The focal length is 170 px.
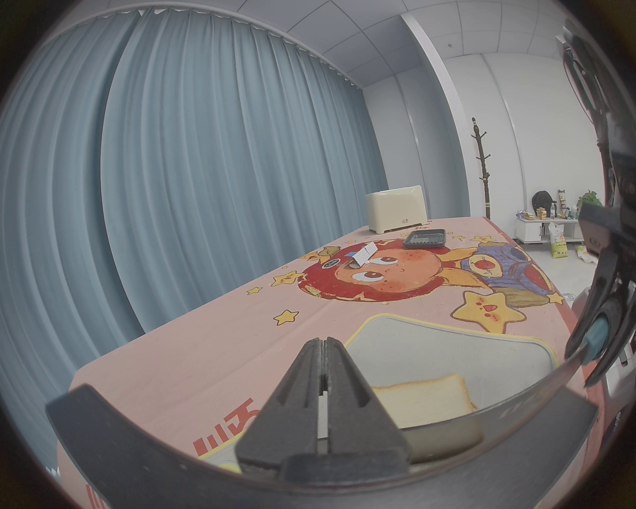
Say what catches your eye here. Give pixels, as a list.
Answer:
- plant (590, 198)
- coat rack (484, 171)
- low white shelf (531, 230)

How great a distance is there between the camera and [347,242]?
62.4 cm

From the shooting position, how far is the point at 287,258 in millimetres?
1187

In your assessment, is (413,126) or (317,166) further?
(413,126)

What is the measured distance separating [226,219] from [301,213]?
57.1cm

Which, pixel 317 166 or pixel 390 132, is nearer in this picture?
pixel 317 166

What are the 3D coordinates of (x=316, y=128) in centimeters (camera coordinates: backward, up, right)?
(-140.7, 117.6, -0.4)

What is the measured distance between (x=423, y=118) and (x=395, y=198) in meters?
2.527

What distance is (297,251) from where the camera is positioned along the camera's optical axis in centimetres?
123.1

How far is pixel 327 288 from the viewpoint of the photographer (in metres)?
0.304

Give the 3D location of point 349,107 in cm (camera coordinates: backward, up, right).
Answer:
(-188.0, 197.9, 43.8)

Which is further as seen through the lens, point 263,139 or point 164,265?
point 263,139

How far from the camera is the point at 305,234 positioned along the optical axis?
1.312 m

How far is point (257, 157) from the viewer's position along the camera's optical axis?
97.0 centimetres

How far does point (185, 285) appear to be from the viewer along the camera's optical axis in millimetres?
697

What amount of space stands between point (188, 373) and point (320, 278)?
0.914 ft

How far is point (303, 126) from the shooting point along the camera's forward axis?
1.265 m

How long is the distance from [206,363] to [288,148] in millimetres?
1357
